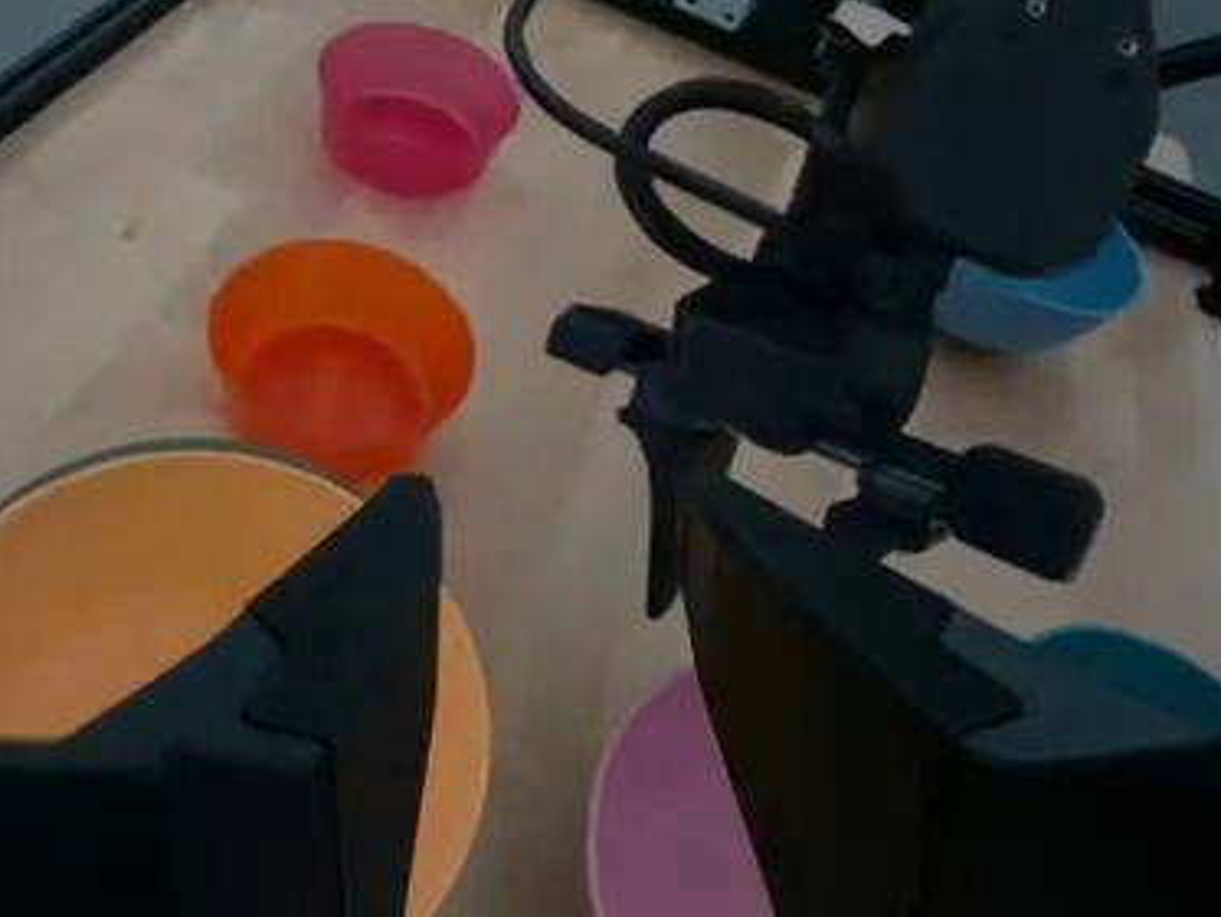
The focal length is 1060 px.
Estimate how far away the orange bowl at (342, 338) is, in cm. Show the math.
Physical size ≈ 11.9 cm
Opposite edges: (211, 305), (458, 400)
Apparent size = √((458 - 211)² + (400 - 305)²) = 265 px
Depth = focal length × physical size / apparent size = 1060 × 11.9 / 265 = 47.6 cm
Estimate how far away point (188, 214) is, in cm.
55.4
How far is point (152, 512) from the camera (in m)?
0.351
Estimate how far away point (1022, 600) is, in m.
0.527
